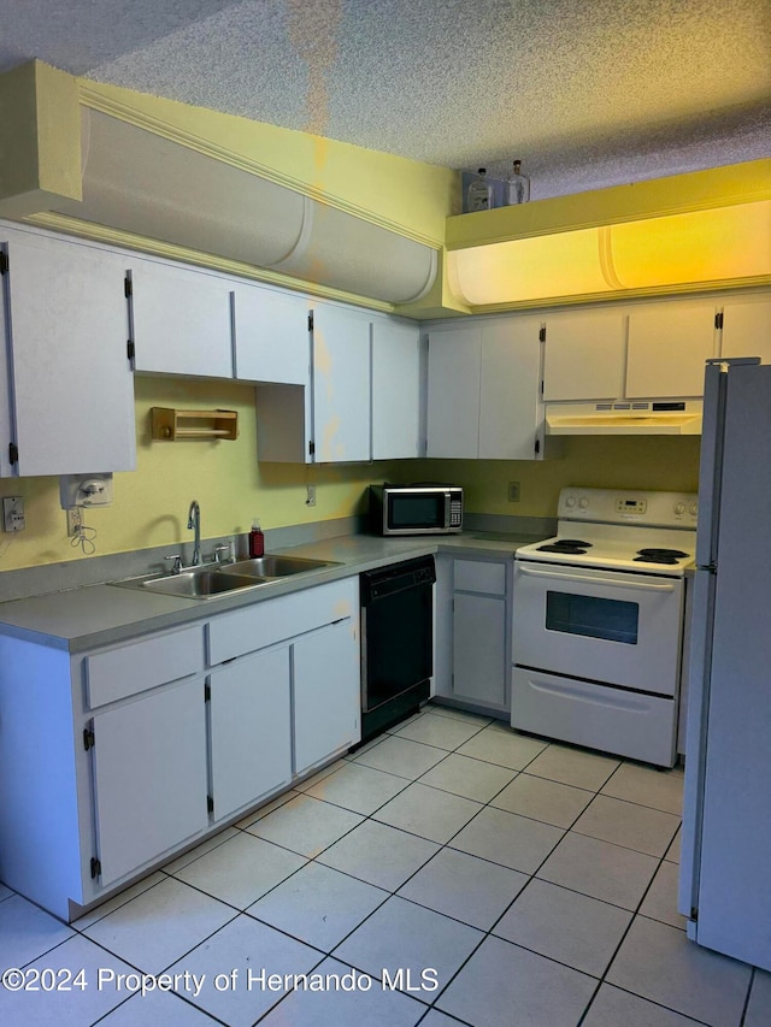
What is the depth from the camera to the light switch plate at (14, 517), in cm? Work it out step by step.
Edges: (10, 496), (14, 533)
Actual span across the line of sight ≈ 12.8 cm
Apparent span = √((14 − 10)² + (533 − 496)²) = 37 px
Focal length ≈ 730 px
Depth = focal length × actual span ÷ apparent span = 730 × 12.8 ÷ 37 = 252.5 cm
